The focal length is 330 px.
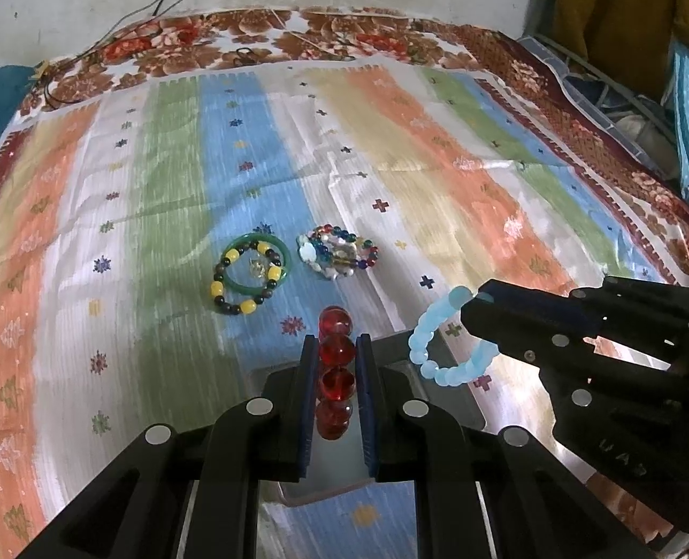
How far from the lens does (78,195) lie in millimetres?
326

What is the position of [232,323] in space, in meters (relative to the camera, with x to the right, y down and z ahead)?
(-0.100, 0.040, 0.281)

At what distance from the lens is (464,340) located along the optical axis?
11.69 inches

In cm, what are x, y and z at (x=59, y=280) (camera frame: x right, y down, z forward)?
(-31.0, 0.5, 25.8)

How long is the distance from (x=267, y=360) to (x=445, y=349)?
14.4cm

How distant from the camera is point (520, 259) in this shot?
1.257 ft

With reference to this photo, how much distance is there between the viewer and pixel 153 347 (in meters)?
0.25

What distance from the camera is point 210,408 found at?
9.10 inches

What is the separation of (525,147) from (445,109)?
187mm

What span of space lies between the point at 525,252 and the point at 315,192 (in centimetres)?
28.6

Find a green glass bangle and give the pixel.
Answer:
(256, 264)

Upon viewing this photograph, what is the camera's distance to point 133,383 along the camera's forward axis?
0.23m

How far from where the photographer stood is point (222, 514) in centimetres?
4.5

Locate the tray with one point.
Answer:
(459, 395)

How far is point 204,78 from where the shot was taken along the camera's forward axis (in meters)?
0.53

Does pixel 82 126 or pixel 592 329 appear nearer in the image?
pixel 592 329

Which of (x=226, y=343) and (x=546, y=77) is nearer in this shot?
(x=226, y=343)

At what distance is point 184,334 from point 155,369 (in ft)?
0.14

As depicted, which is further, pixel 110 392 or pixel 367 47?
pixel 367 47
